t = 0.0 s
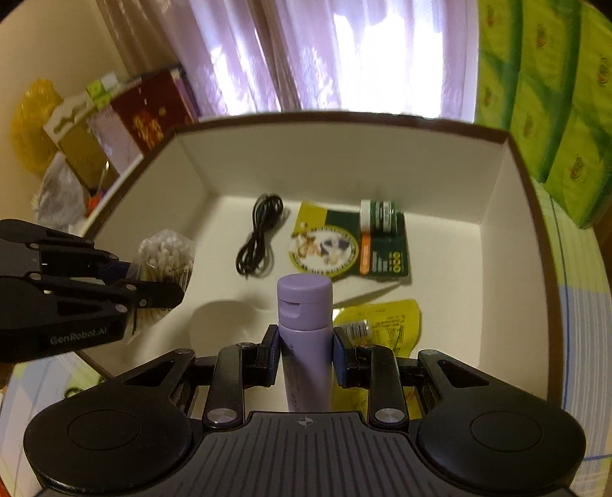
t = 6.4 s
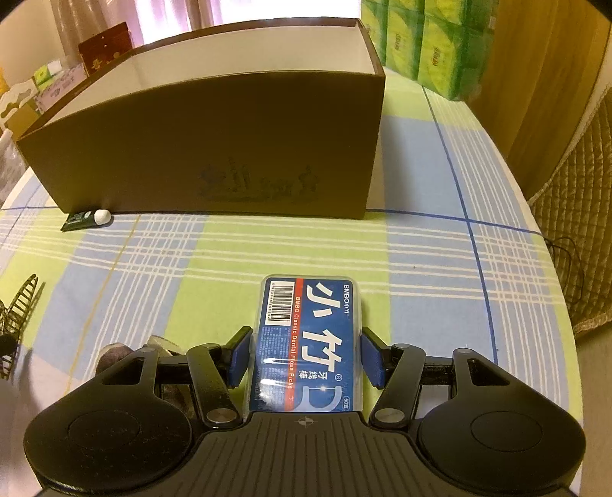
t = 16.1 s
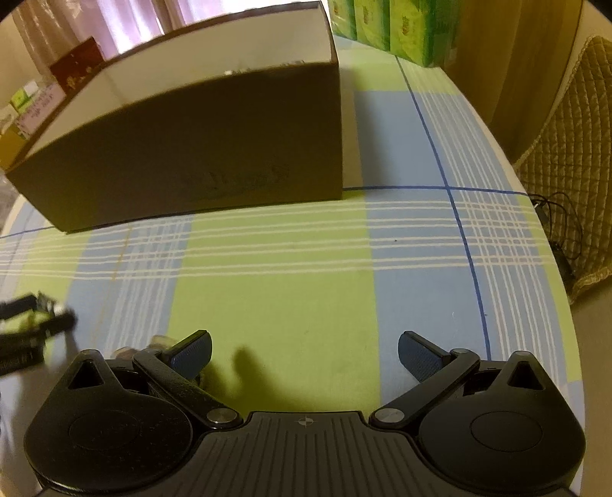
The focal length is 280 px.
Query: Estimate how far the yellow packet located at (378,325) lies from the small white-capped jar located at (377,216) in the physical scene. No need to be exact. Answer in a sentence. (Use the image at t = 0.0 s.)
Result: The straight-line distance between the small white-capped jar located at (377,216) and the yellow packet located at (378,325) is 0.10 metres.
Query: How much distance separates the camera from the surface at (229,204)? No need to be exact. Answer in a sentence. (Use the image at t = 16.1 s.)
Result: The camera sees the surface at (229,204) at a depth of 0.23 metres.
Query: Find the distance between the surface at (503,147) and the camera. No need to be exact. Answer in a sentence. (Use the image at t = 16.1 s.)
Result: The distance between the lens and the surface at (503,147) is 0.63 metres.
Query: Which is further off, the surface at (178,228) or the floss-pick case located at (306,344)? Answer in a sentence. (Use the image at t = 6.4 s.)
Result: Of the surface at (178,228) and the floss-pick case located at (306,344), the one with the larger depth is the surface at (178,228).
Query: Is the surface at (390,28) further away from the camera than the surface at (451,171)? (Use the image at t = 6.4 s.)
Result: yes
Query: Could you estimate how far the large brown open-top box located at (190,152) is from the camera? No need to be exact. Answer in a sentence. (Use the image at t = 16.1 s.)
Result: The estimated depth of the large brown open-top box located at (190,152) from the camera is 0.18 metres.
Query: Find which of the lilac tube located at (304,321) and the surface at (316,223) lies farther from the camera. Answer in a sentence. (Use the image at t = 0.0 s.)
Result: Looking at the lilac tube located at (304,321) and the surface at (316,223), the one further back is the surface at (316,223).
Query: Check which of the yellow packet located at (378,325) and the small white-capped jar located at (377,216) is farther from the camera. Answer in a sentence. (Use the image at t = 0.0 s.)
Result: Comparing how far the yellow packet located at (378,325) and the small white-capped jar located at (377,216) are from the camera, the farther is the small white-capped jar.
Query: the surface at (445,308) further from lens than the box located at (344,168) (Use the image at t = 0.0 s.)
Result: no
